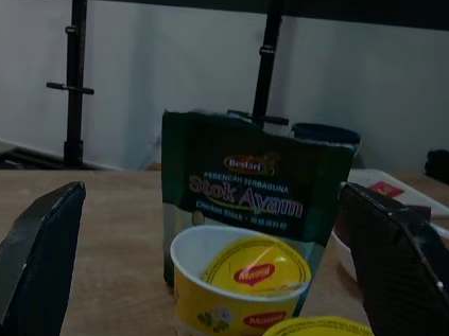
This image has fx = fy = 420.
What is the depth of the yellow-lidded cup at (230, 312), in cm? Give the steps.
Actual size ≈ 8.0 cm
Edge pixels: (175, 314), (293, 310)
Size in the image = √((293 − 175)² + (314 − 310)²) = 118 px
Distance from the camera = focal length × actual size ÷ size in the image = 420 × 8.0 ÷ 118 = 28.5 cm
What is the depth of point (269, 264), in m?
0.310
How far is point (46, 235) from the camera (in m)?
0.079
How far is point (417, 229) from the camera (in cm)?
8.0
